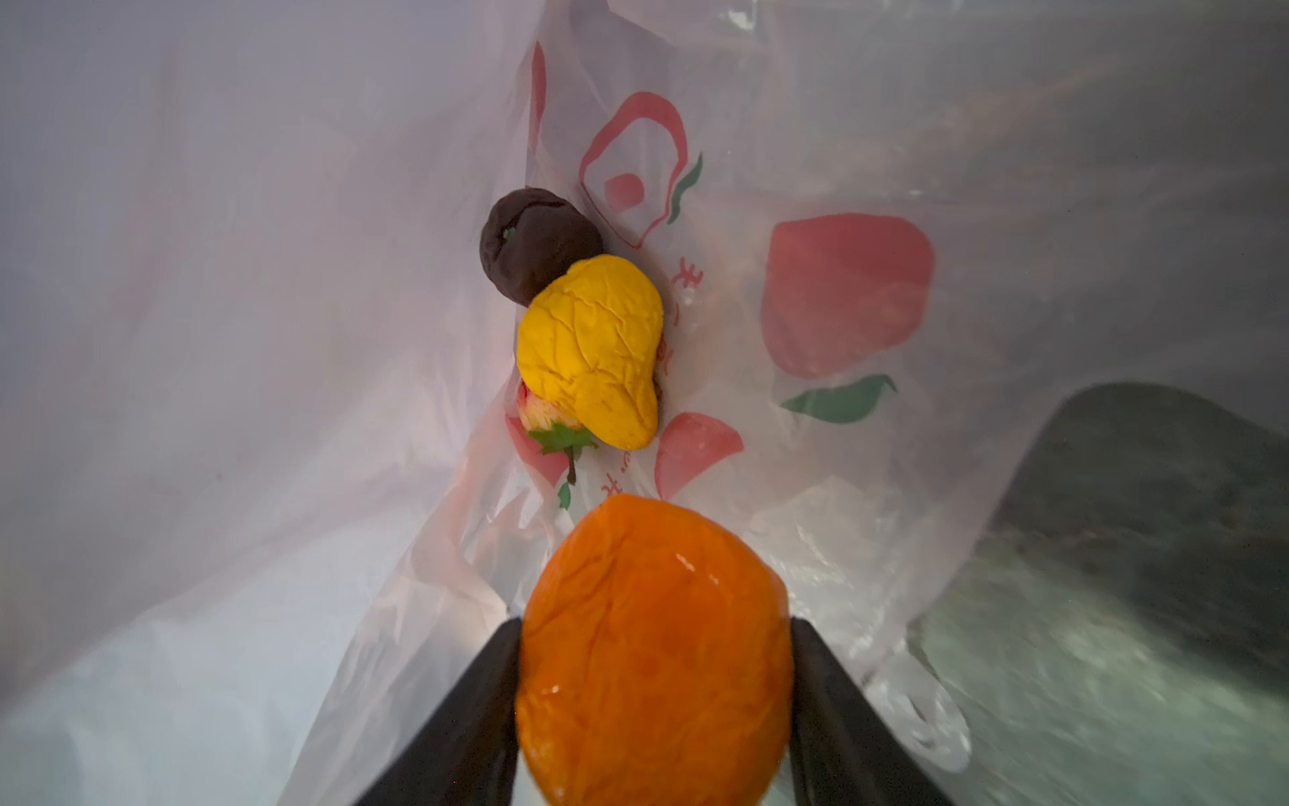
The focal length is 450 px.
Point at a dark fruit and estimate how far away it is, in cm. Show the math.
Pixel: (529, 236)
Opposite edges: (484, 272), (576, 209)
Span in pixels = sqrt((576 - 484)^2 + (272 - 209)^2) = 112 px
Real span: about 5.4 cm
Distance = focal length * real span / span in pixels = 450 * 5.4 / 112 = 21.7 cm
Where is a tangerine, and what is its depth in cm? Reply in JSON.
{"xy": [648, 698], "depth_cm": 7.6}
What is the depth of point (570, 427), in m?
0.218
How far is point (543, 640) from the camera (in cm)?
8.3
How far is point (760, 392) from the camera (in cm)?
16.7
